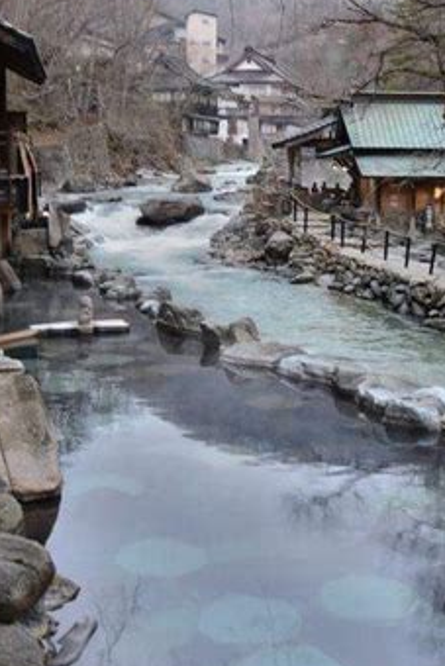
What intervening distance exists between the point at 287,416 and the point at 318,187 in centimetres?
2600

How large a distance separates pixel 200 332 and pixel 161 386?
9.79ft

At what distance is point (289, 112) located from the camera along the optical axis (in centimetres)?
6485

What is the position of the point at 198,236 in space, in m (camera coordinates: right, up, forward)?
(-0.93, 3.89, 31.81)

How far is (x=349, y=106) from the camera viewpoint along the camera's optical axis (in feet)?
91.7

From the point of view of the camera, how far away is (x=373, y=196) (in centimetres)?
2790

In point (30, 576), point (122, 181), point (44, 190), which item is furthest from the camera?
point (122, 181)

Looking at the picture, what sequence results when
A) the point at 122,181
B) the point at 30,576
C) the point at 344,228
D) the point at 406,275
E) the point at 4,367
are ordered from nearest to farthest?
the point at 30,576 → the point at 4,367 → the point at 406,275 → the point at 344,228 → the point at 122,181

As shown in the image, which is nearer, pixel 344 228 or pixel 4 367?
pixel 4 367

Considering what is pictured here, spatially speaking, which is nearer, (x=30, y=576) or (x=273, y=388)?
(x=30, y=576)

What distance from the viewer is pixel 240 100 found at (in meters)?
64.2

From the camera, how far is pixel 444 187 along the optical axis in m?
27.0

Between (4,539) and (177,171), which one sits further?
(177,171)

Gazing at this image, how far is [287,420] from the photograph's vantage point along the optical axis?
11.5 m

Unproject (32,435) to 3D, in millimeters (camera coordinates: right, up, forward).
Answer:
(-2075, -1091, 9155)

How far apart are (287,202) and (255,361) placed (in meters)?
19.8

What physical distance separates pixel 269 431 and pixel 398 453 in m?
1.76

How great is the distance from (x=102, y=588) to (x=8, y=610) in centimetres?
128

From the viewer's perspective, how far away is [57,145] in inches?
1531

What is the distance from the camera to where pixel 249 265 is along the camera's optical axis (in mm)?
25594

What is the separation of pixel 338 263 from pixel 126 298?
653 cm

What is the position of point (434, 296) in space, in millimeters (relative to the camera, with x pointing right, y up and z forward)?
(4742, 834, 17920)

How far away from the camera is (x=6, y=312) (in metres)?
17.4
